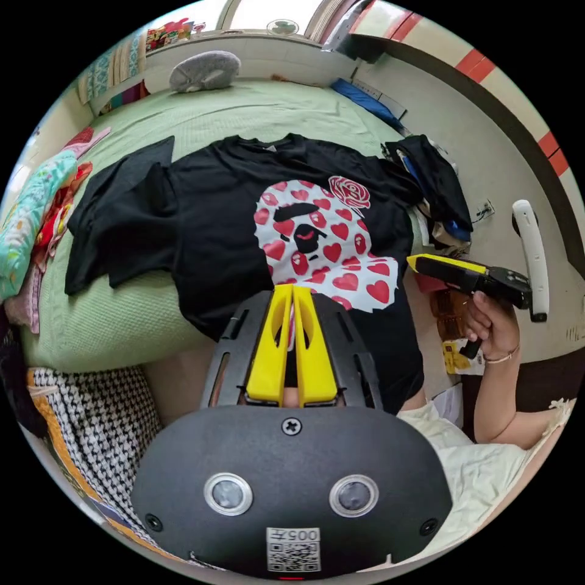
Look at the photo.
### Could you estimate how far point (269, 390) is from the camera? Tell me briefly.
Around 6.3 centimeters.

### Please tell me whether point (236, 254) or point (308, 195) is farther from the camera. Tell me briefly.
Point (308, 195) lies farther out.

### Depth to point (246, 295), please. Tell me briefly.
27.5 centimeters from the camera.

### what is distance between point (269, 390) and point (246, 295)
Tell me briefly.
The distance is about 22.7 centimeters.

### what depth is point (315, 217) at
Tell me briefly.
I'd estimate 31.8 centimeters.

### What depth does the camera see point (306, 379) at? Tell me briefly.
Close to 6.8 centimeters.

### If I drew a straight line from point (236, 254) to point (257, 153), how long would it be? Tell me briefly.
They're about 28.1 centimeters apart.

